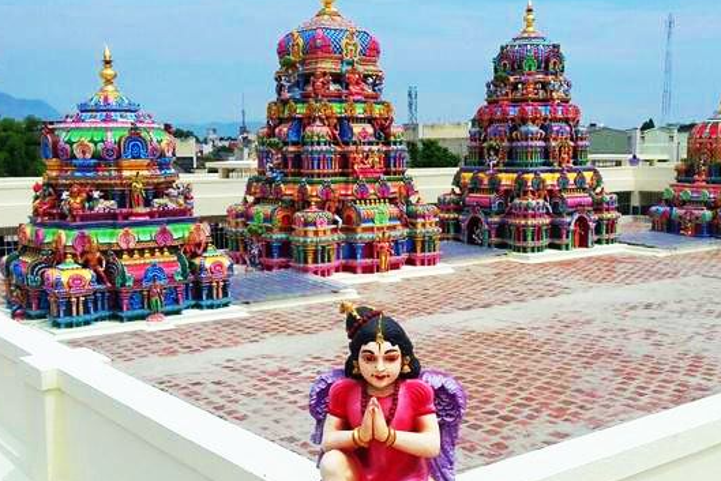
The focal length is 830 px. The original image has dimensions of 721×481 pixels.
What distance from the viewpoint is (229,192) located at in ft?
80.4

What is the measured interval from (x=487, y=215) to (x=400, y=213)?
158 inches

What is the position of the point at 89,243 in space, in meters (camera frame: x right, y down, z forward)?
(-4.11, 0.04, 12.90)

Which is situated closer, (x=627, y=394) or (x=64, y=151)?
(x=627, y=394)

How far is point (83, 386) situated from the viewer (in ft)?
25.3

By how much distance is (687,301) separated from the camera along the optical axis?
1472cm

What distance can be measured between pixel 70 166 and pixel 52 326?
97.3 inches

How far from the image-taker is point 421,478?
4.72m

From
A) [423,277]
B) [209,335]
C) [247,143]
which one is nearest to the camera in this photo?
[209,335]

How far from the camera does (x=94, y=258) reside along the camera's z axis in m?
13.0

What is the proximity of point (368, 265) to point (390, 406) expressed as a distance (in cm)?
1314

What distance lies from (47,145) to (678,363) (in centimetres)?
998

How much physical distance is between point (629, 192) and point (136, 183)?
934 inches

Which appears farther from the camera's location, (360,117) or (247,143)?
(247,143)

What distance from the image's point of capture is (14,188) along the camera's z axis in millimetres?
22162

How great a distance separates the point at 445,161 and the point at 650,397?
128 feet

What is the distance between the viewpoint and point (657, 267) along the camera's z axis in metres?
18.9

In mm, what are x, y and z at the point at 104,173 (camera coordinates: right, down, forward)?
(-3969, -1040, 13149)

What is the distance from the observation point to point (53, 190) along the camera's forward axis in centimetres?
1335

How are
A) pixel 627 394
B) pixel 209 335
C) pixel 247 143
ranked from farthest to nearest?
pixel 247 143 > pixel 209 335 > pixel 627 394

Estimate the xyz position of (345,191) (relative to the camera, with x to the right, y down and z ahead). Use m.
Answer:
(-0.32, -1.07, 18.14)

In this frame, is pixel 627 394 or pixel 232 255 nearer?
pixel 627 394

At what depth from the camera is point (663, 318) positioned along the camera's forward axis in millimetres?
13311
